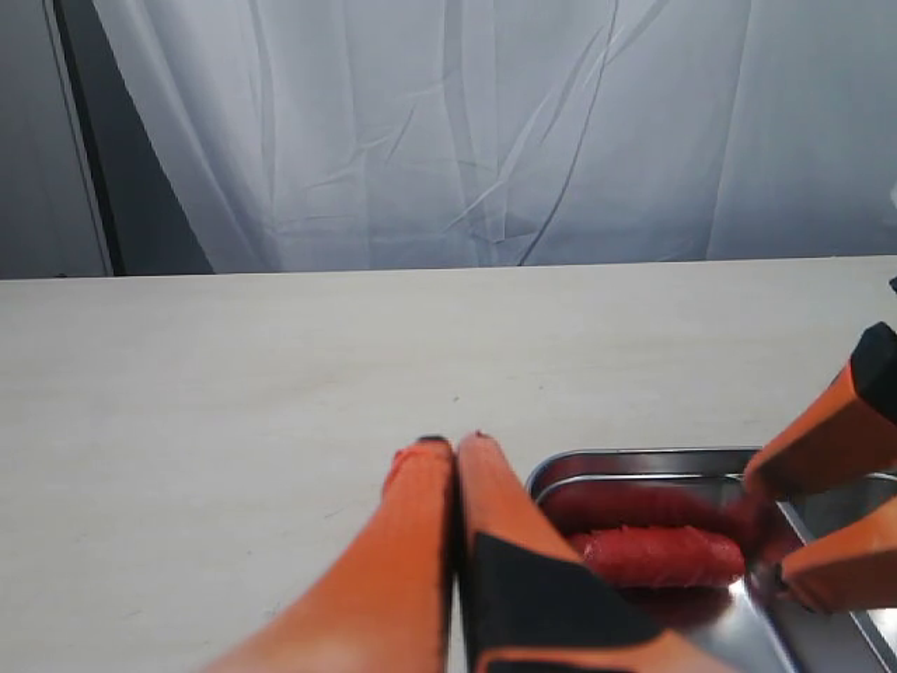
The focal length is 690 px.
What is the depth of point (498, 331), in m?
0.58
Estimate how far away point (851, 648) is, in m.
0.27
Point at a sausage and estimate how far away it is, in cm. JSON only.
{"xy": [655, 557], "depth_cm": 32.6}
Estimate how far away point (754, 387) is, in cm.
51.3
